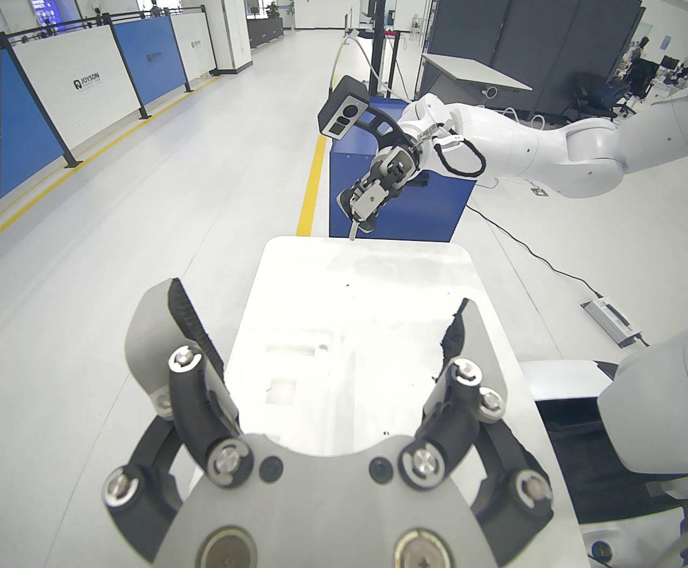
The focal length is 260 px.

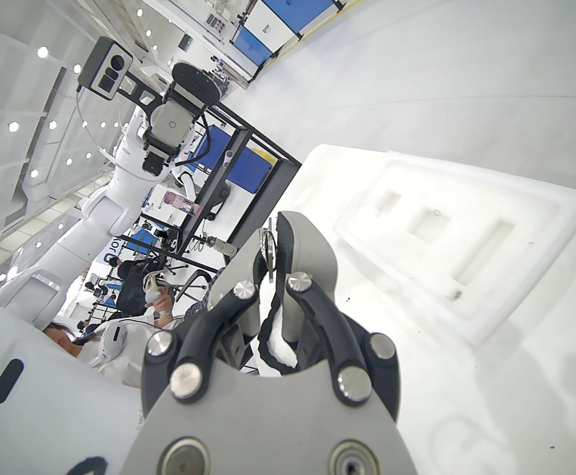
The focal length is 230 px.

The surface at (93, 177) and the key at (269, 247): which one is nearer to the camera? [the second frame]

The key at (269, 247)

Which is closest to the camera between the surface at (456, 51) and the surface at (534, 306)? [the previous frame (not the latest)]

The surface at (534, 306)

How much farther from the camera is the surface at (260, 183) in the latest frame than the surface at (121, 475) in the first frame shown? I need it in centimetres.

229 cm

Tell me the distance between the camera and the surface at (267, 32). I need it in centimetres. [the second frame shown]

382 cm

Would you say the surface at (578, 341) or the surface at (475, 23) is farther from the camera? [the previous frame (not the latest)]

The surface at (475, 23)

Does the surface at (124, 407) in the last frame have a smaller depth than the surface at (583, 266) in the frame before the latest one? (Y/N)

Y

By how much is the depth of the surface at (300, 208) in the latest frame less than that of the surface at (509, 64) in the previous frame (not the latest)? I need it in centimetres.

239 cm

